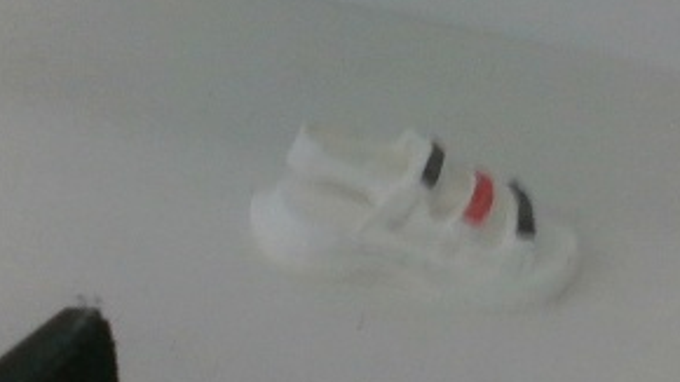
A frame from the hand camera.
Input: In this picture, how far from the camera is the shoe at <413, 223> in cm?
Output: About 41.0 cm.
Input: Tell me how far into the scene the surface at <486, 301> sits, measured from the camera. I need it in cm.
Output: About 41.2 cm.
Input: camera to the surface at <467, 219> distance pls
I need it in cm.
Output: About 40.5 cm.
